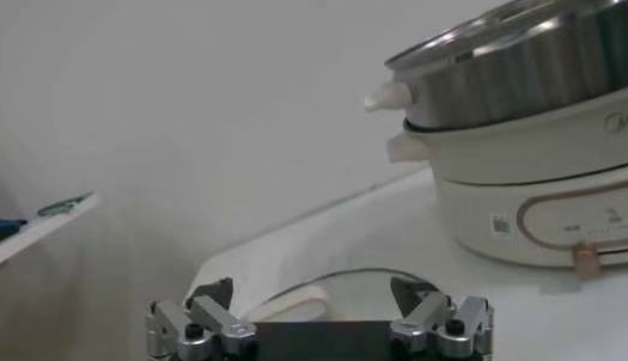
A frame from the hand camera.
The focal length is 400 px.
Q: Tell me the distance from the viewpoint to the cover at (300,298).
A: Seen from the camera, the cover at (300,298) lies at a depth of 36.5cm.
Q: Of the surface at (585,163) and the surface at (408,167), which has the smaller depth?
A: Of the two, the surface at (585,163) and the surface at (408,167), the one nearest the camera is the surface at (585,163).
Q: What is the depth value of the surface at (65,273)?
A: From where the picture was taken, the surface at (65,273) is about 79.8cm away.
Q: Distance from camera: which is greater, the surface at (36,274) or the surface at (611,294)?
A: When the surface at (36,274) and the surface at (611,294) are compared by camera distance, the farther is the surface at (36,274).
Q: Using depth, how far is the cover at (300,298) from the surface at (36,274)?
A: The direct distance between the cover at (300,298) and the surface at (36,274) works out to 72.9cm.
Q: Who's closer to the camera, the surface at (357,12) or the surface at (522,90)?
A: In the comparison between the surface at (357,12) and the surface at (522,90), the closer to the camera is the surface at (522,90).
